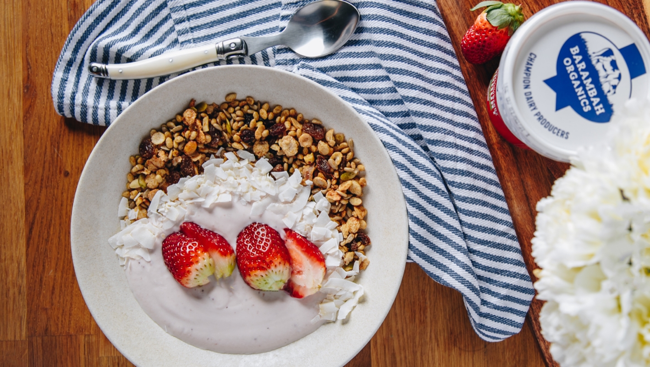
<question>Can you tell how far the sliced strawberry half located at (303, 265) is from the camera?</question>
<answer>33 cm</answer>
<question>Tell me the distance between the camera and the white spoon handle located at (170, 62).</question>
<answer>34 cm</answer>
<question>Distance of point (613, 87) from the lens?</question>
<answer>30 cm</answer>
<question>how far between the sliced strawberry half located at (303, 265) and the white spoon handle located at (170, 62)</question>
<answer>14 cm</answer>
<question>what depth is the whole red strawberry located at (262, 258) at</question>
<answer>33 cm</answer>
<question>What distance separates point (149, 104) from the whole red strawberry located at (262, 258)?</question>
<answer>11 cm</answer>
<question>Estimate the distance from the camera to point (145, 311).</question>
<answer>34 cm</answer>
